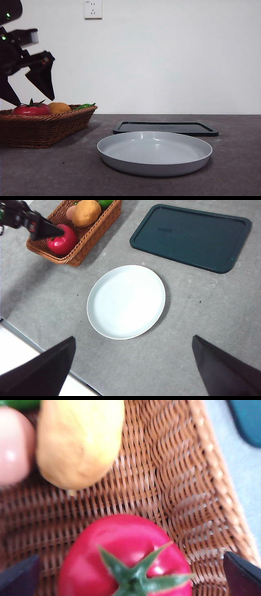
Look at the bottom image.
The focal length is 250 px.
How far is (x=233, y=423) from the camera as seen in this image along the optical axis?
26.3cm

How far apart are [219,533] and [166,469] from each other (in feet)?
0.231

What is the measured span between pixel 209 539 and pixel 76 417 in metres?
0.124

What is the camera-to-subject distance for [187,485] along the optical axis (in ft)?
0.636

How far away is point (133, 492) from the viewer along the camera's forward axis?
8.58 inches

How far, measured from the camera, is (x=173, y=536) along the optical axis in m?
0.213

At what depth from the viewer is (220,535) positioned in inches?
6.81

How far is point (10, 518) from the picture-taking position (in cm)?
19.7

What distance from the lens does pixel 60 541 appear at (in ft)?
0.650

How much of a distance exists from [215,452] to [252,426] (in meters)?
0.112

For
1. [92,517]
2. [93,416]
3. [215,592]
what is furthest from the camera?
[92,517]

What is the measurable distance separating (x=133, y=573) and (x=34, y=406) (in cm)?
15.8

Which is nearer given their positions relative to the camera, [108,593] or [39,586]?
[108,593]

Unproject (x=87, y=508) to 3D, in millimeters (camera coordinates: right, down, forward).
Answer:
(-35, 9, 208)

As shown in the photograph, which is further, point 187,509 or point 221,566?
point 187,509

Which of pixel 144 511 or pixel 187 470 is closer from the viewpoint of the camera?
pixel 187 470

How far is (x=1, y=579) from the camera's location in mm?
97

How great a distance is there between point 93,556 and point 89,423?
0.272 ft

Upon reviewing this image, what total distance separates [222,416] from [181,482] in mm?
113

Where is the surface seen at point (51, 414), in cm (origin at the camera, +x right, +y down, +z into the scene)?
(-5.1, -5.3, 16.1)

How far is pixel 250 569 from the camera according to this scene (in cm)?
10.1

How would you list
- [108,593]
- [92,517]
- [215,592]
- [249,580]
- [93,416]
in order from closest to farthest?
[249,580] → [108,593] → [93,416] → [215,592] → [92,517]

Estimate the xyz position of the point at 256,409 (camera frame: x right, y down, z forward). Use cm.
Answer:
(13.4, -9.4, 26.6)
